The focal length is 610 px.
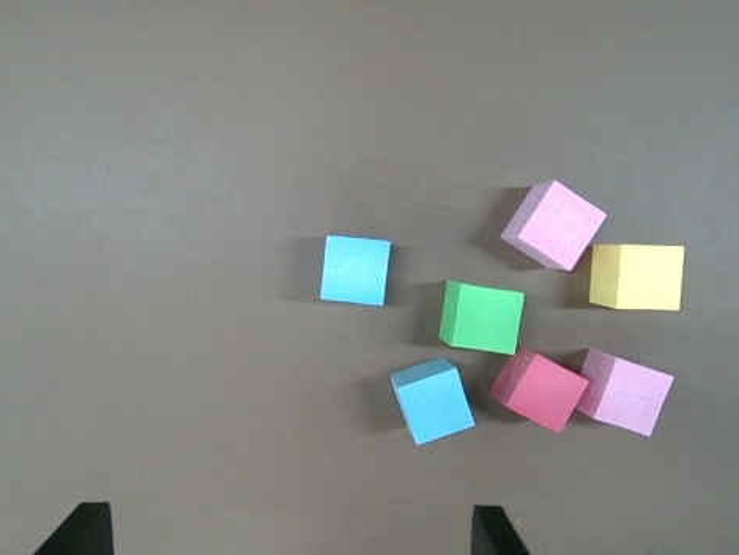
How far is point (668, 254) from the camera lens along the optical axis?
59.3cm

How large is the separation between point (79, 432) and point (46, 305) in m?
0.14

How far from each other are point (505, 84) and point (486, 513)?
0.56 meters

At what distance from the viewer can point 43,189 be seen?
1.969 ft

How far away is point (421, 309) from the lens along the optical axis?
0.64 metres

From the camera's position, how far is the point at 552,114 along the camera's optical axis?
63.9 centimetres

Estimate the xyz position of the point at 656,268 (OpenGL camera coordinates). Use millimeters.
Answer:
(269, 7, -592)

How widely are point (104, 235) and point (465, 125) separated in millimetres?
383

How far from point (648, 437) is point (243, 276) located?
0.47m

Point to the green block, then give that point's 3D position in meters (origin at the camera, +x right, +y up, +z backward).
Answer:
(482, 319), at (0.106, -0.040, -0.584)

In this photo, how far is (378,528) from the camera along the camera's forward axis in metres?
0.65

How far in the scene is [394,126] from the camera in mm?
627

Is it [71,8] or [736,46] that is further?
[736,46]

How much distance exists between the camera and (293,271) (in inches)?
24.63

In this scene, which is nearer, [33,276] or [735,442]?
[33,276]

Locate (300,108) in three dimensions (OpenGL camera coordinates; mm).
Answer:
(-70, 169, -618)

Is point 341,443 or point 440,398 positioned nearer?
point 440,398

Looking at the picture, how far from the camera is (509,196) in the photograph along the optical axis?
0.64 meters
